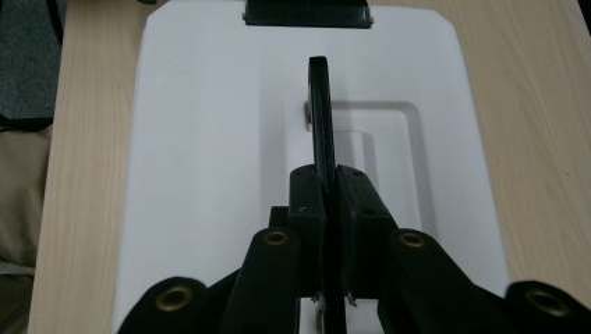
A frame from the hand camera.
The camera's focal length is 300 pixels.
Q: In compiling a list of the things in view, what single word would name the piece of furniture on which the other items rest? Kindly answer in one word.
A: Table
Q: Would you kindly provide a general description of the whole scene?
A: A black gripper extends from the bottom of the view over a large white panel with recessed outlines, and a thin, dark object stands between its fingers. The panel lies on a light wood-grain surface and has a black fitting at its far edge. Beige fabric and a dark grey floor are partly visible at the left.
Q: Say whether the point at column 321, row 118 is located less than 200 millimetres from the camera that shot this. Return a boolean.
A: True
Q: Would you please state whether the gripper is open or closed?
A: The gripper is closed on a thin, dark object.
